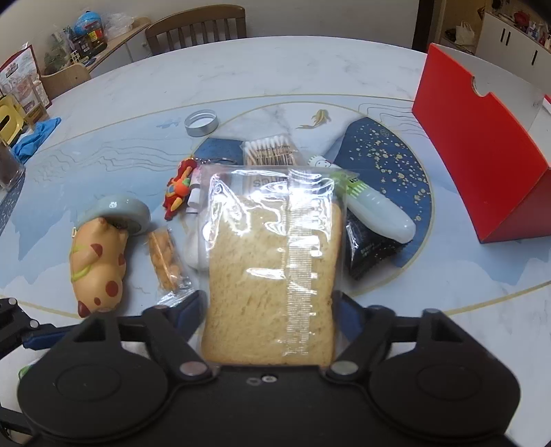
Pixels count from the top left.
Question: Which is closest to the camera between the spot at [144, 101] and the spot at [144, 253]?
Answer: the spot at [144, 253]

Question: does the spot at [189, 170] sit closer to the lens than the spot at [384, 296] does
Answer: no

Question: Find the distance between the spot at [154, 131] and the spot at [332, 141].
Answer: around 0.228 m

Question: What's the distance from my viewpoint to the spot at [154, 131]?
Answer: around 0.296 m

